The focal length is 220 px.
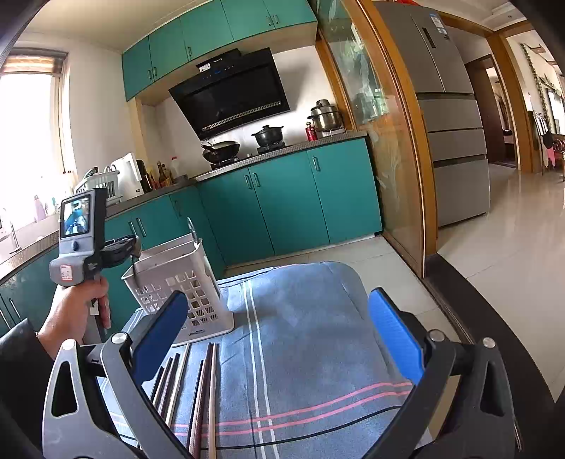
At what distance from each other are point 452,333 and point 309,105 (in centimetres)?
194.0

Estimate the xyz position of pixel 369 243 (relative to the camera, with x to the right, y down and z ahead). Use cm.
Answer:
(65.2, 9.9, 148.6)

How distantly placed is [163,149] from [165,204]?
1.146 metres

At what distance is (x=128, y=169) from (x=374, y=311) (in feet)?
4.094

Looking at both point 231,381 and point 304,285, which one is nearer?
point 231,381

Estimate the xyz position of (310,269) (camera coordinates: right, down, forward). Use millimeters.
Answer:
(63, 83, 440)

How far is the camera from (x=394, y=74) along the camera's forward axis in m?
0.657

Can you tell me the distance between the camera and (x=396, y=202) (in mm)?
1142

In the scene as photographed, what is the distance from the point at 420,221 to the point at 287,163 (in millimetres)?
909

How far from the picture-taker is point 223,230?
1.617 metres

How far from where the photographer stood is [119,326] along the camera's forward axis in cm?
61.6

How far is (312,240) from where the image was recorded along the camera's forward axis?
1.586 metres

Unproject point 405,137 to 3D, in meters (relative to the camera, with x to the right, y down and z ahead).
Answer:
(0.567, -0.416, 0.794)

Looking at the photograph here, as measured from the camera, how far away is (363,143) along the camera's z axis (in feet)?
4.307

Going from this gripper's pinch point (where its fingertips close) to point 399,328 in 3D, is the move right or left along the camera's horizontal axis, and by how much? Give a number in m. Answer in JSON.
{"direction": "right", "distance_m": 0.049}

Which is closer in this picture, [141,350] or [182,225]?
[141,350]

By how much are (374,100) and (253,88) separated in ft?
3.322

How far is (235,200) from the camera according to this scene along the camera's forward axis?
1532 mm

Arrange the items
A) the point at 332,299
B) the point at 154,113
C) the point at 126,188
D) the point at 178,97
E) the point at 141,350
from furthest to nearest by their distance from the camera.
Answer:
the point at 154,113, the point at 178,97, the point at 126,188, the point at 332,299, the point at 141,350

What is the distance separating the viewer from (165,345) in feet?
0.253

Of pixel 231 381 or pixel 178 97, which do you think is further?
pixel 178 97

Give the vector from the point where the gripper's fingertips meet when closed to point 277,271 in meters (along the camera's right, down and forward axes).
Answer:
(-0.005, 0.053, 0.330)

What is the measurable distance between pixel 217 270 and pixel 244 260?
23.5cm

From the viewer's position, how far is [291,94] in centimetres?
168.6

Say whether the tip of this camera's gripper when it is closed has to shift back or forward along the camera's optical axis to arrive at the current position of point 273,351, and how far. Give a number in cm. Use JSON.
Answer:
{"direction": "forward", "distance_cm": 14.4}

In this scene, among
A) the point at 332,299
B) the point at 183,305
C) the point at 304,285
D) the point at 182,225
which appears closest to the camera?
the point at 183,305

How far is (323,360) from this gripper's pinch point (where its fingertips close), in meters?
0.176
